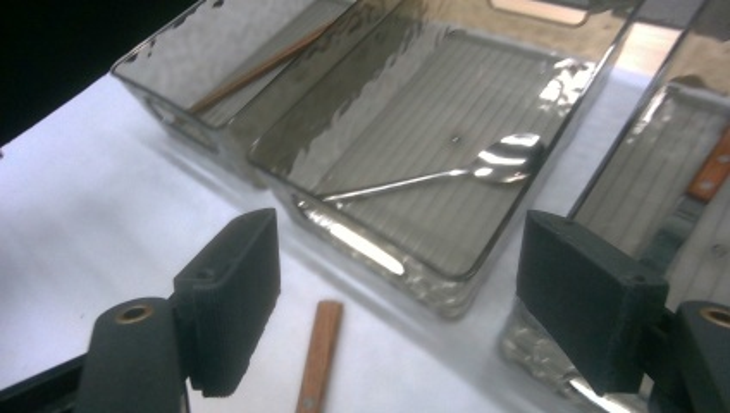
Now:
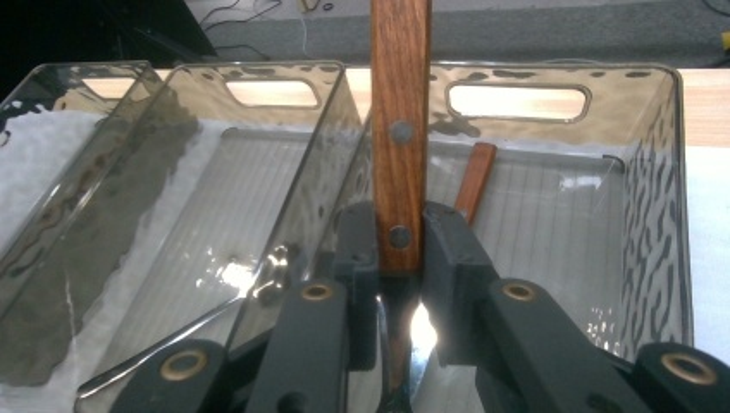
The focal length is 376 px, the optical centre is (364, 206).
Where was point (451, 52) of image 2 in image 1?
hidden
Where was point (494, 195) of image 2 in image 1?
out of view
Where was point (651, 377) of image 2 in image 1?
on the gripper
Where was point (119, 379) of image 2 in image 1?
[334, 202]
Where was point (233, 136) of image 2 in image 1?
[460, 38]
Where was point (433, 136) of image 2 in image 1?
[689, 87]
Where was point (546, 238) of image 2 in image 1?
out of view
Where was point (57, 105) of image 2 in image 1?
out of view
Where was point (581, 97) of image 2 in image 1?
out of view
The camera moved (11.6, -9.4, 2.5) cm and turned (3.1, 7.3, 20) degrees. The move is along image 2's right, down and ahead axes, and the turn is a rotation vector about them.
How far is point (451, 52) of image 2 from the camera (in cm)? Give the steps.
In image 1: hidden, so can't triangulate
Depth by eye ≈ 138.3 cm
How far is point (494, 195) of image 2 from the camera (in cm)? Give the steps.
In image 1: out of view, so can't triangulate
Depth by eye ≈ 26.2 cm
